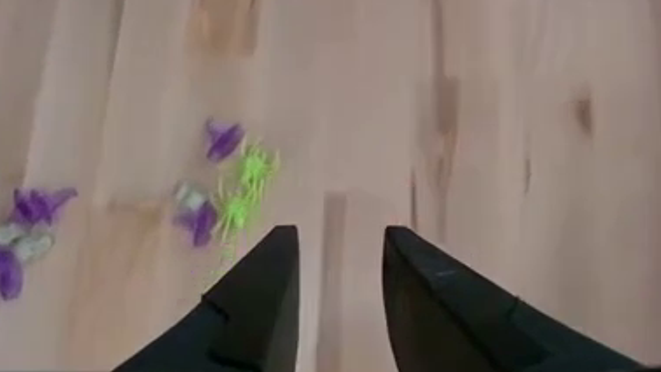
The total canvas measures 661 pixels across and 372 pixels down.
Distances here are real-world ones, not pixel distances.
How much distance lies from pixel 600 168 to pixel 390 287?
214 millimetres

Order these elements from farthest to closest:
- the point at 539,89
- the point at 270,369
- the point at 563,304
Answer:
the point at 539,89, the point at 563,304, the point at 270,369

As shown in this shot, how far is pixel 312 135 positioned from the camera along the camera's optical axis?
0.986 feet

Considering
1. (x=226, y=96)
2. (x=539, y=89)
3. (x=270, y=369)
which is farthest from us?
(x=226, y=96)

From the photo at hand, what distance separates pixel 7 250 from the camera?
304mm

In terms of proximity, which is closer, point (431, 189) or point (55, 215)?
point (431, 189)

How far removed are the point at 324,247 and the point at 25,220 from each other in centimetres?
16.9

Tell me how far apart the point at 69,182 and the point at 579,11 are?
291 mm

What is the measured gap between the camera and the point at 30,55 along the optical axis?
337 millimetres

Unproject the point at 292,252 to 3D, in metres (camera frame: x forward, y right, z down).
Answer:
(0.093, -0.006, 0.011)

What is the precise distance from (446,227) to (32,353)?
0.23 meters

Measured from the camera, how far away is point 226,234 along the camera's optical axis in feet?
0.96

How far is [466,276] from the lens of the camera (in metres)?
0.09

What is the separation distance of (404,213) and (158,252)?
13.0 cm

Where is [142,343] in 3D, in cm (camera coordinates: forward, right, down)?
(28.7, -9.6, 8.0)

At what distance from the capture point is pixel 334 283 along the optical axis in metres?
0.28

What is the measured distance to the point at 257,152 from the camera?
300 mm

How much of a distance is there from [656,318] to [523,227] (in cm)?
6.7

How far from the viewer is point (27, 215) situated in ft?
1.01

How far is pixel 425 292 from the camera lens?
8.3cm

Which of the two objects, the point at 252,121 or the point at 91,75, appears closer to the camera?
the point at 252,121

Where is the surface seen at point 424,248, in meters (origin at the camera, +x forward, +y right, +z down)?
(0.097, 0.016, 0.010)
